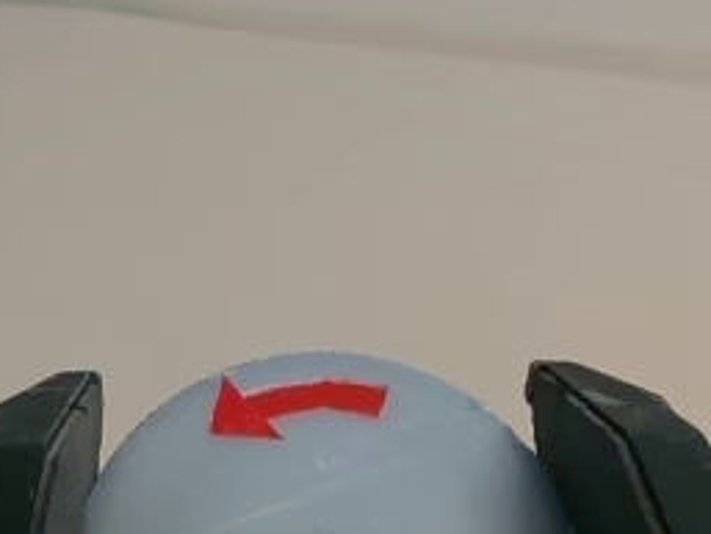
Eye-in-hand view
As for the spot at pixel 15,247 and the spot at pixel 355,477, the farther away is the spot at pixel 15,247.
The spot at pixel 615,341 has a depth from the camera of 24 cm.
The distance from the camera to the spot at pixel 336,261 is 25 cm.
From the lens, the spot at pixel 53,347 is about 23 cm away.
Relative to the camera, the spot at pixel 283,330 sits at a depth of 24 cm.
Along the camera's viewing axis, the spot at pixel 37,233 is 26 cm out.
As the crow flies, the spot at pixel 283,330 to the spot at pixel 615,341 is 7 cm.
